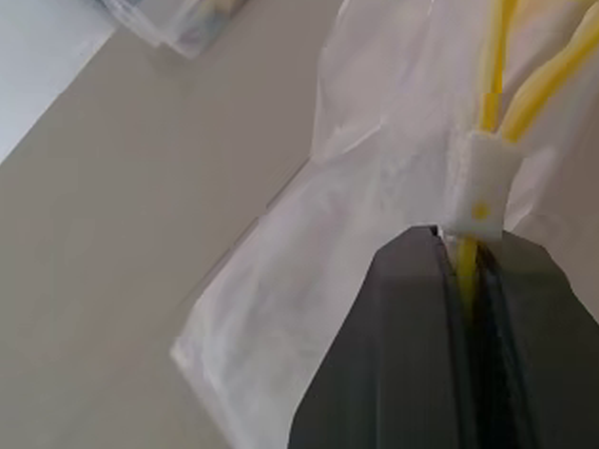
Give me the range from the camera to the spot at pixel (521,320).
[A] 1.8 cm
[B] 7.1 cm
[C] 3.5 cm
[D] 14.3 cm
[B] 7.1 cm
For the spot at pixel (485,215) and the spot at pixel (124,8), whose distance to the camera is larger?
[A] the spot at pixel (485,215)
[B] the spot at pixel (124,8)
[B] the spot at pixel (124,8)
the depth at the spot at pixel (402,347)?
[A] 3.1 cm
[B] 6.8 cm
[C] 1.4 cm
[B] 6.8 cm
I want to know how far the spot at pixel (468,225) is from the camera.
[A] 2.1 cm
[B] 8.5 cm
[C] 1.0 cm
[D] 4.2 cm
[B] 8.5 cm
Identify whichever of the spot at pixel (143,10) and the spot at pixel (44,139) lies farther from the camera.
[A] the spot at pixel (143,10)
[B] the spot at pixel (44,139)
[B] the spot at pixel (44,139)
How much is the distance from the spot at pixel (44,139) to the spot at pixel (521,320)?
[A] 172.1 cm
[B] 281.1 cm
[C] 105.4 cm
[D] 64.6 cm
[D] 64.6 cm
